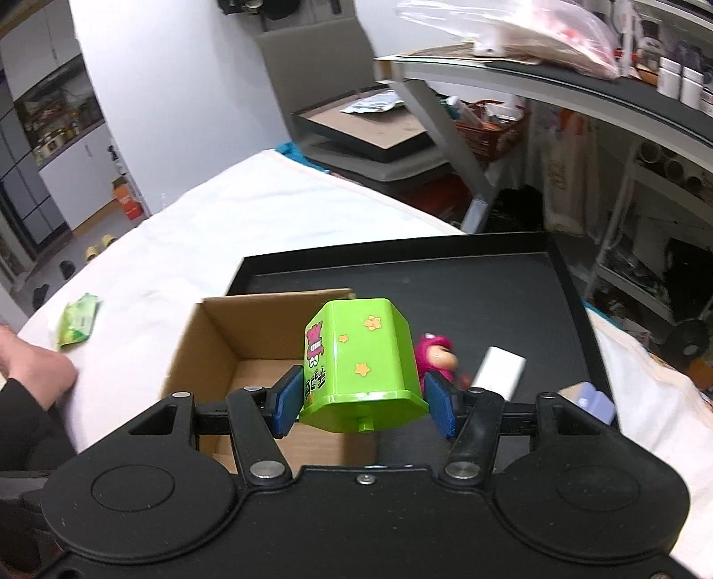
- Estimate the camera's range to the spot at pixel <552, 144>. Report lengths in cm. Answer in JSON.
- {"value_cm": 56.7}
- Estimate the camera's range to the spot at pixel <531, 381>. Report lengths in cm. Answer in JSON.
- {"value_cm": 29.0}
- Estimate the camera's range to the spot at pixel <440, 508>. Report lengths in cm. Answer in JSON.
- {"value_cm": 4.7}
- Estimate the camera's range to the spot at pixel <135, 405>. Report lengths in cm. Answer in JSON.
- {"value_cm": 34.0}
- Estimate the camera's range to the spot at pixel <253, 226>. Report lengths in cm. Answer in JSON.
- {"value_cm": 56.2}
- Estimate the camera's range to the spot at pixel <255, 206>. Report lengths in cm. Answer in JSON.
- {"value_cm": 61.5}
